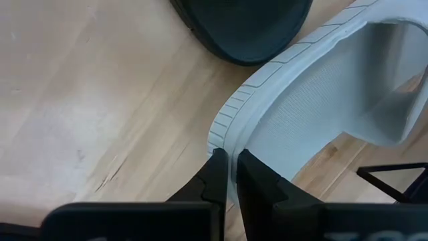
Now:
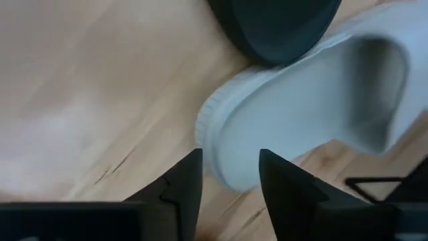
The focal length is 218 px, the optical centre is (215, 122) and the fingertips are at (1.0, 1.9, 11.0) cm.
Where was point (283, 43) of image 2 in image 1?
[255, 44]
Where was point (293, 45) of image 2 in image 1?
[266, 44]
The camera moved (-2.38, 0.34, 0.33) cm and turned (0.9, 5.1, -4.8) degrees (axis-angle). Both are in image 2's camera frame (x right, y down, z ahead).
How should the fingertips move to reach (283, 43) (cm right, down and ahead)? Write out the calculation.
In image 1: (255, 44)
Lens distortion: small
Corrected for the turn = (255, 44) rotated by (-0.9, -5.1, 4.8) degrees = (241, 52)
Disparity in x = 241 - 283 = -42 px
Pixels from centre = 241 - 215 = 26 px
Depth = (focal length × move right - pixels from centre × move ahead) / disparity = (218 × (-2.38) - 26 × 0.33) / (-42) = (-518.84 - 8.58) / (-42) = -527.42 / (-42) = 12.6 cm
Right of the camera = (x - centre x) × depth / focal length = (283 - 215) × 12.6 / 218 = 3.9 cm
Down from the camera = (y - centre y) × depth / focal length = (43 - 122) × 12.6 / 218 = -4.6 cm
From the fingertips = (right, down, depth) - fingertips = (3.9, -4.6, 12.6) - (1.0, 1.9, 11.0) = (2.9, -6.5, 1.6) cm
Would closing now pinch that exact spot? no
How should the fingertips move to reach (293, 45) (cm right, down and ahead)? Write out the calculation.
In image 1: (266, 44)
Lens distortion: small
Corrected for the turn = (266, 44) rotated by (-0.9, -5.1, 4.8) degrees = (252, 53)
Disparity in x = 252 - 293 = -41 px
Pixels from centre = 252 - 215 = 37 px
Depth = (focal length × move right - pixels from centre × move ahead) / disparity = (218 × (-2.38) - 37 × 0.33) / (-41) = (-518.84 - 12.21) / (-41) = -531.05 / (-41) = 13.0 cm
Right of the camera = (x - centre x) × depth / focal length = (293 - 215) × 13.0 / 218 = 4.7 cm
Down from the camera = (y - centre y) × depth / focal length = (45 - 122) × 13.0 / 218 = -4.6 cm
From the fingertips = (right, down, depth) - fingertips = (4.7, -4.6, 13.0) - (1.0, 1.9, 11.0) = (3.7, -6.5, 2.0) cm
Would closing now pinch that exact spot? no
